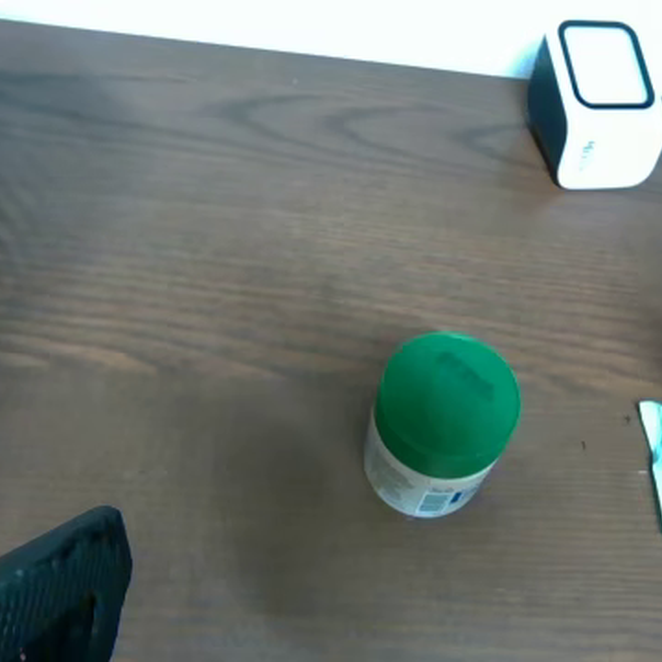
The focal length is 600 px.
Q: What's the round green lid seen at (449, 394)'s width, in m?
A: Roughly 0.062 metres
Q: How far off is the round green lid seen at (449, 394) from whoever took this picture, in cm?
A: Roughly 27.0 centimetres
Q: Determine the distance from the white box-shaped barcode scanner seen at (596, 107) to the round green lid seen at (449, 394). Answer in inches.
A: Roughly 11.9 inches
